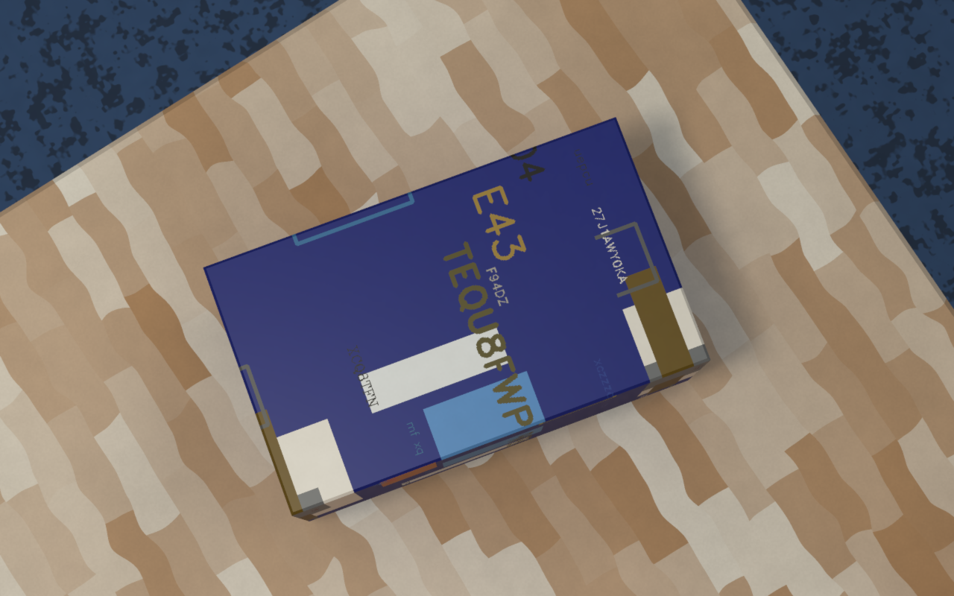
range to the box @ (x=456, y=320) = 0.568 m.
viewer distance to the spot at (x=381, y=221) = 0.572 m.
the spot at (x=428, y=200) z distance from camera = 0.573 m.
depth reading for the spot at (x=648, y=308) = 0.569 m.
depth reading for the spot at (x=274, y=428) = 0.564 m.
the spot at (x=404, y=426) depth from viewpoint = 0.564 m.
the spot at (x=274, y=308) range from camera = 0.569 m.
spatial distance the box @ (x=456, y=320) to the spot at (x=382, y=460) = 0.045 m.
